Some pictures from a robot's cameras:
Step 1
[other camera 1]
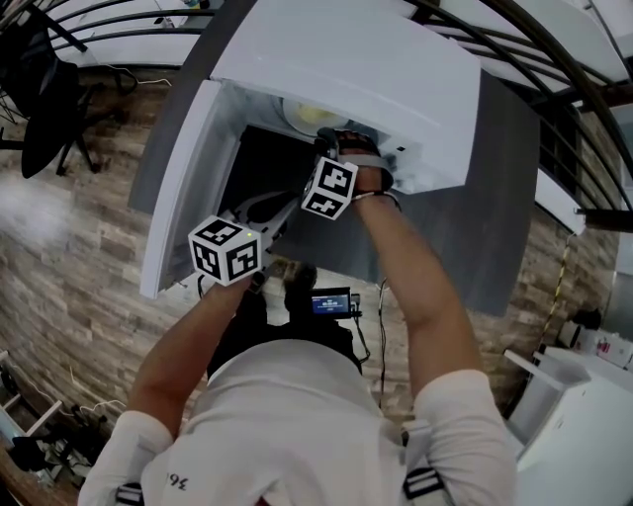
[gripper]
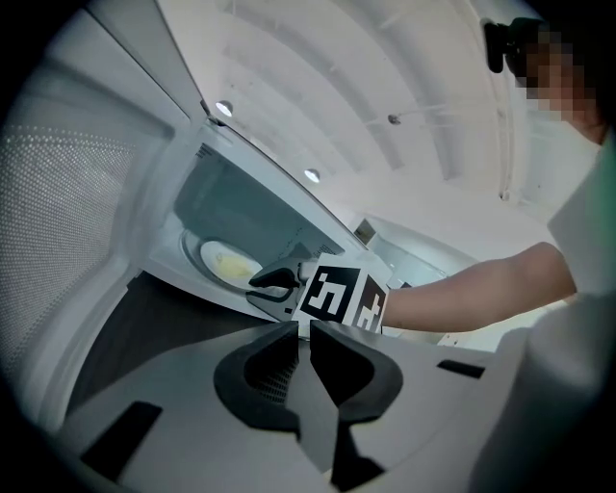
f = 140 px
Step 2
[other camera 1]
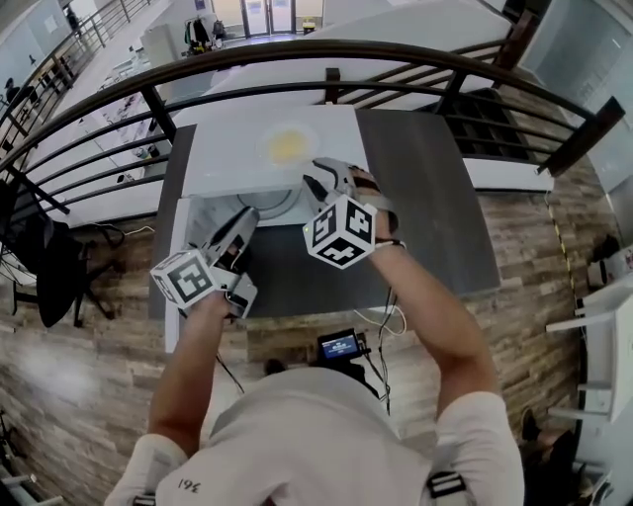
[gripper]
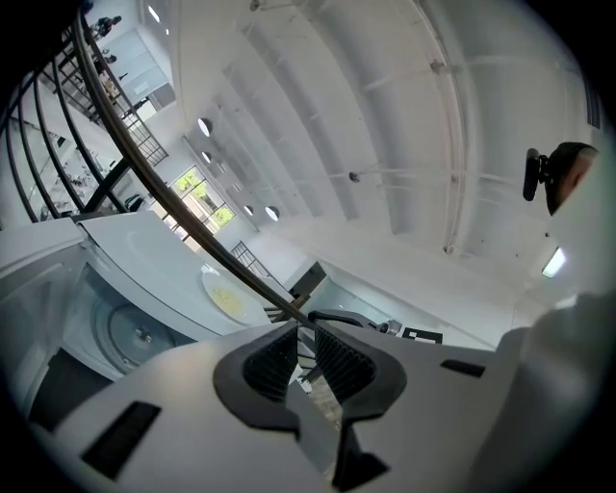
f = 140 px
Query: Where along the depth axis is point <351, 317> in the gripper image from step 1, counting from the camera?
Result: 100 millimetres.
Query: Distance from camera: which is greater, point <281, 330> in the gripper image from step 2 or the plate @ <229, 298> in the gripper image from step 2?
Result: I'd go with the plate @ <229, 298> in the gripper image from step 2.
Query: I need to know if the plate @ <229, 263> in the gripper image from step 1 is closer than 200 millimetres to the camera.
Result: nope
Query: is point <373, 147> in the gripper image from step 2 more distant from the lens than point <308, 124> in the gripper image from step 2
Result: nope
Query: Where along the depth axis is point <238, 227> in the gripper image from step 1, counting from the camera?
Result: Roughly 415 millimetres from the viewpoint.
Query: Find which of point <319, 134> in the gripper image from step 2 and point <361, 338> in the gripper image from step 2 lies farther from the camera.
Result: Point <319, 134> in the gripper image from step 2 is more distant.
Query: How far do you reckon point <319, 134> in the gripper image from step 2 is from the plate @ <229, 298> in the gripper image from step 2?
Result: 3519 millimetres
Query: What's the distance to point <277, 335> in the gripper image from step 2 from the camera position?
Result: 85 millimetres, roughly.
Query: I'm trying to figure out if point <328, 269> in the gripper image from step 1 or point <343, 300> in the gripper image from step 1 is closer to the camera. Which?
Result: Point <343, 300> in the gripper image from step 1 is closest.
